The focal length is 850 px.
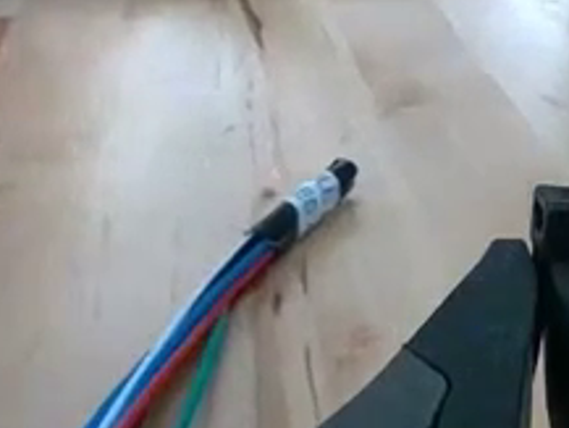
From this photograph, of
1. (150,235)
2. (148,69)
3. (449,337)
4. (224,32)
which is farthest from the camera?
(224,32)

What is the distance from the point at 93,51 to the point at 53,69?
0.064 ft

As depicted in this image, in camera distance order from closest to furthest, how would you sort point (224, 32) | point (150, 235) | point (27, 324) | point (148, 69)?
point (27, 324)
point (150, 235)
point (148, 69)
point (224, 32)

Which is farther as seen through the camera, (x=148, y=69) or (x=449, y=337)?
(x=148, y=69)

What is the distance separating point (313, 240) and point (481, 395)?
0.159 meters

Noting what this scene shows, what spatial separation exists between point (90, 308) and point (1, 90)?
135 millimetres

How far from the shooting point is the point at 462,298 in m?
0.086

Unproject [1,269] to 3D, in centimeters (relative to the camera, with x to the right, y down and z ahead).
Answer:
(-6.7, 1.3, 22.5)

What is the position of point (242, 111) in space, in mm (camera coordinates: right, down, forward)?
(-13, -34, 289)

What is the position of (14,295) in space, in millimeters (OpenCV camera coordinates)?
(-61, 18, 215)

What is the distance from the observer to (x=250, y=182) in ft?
0.823

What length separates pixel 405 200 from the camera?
0.774ft

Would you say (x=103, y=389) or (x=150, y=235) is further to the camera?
(x=150, y=235)

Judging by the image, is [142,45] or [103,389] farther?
[142,45]

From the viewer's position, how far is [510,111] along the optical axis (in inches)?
10.87

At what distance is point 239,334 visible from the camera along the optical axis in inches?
7.73

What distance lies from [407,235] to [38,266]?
9.1 cm

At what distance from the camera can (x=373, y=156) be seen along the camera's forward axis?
0.843 feet

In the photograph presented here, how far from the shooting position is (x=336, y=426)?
0.208 feet

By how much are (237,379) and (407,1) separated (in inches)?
9.29

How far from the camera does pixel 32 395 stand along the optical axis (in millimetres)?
187

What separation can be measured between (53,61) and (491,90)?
16.3 cm

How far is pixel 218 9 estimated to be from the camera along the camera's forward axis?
0.372 metres
